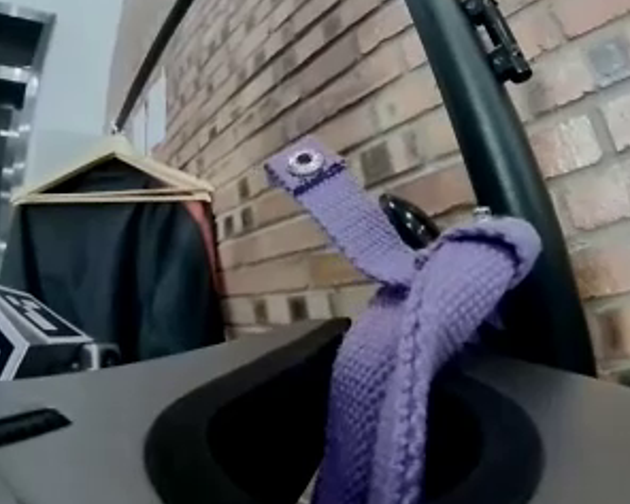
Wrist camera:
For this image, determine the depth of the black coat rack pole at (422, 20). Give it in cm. About 10.9 centimetres.
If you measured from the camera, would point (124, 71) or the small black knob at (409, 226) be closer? Pretty sure it's the small black knob at (409, 226).
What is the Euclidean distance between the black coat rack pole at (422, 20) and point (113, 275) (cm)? About 71.7 centimetres, straight-line.
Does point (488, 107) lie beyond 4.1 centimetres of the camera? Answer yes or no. Yes.
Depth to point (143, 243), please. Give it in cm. Somewhere near 68.4 centimetres.
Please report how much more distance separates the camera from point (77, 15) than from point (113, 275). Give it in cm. Roughly 127.0 centimetres.
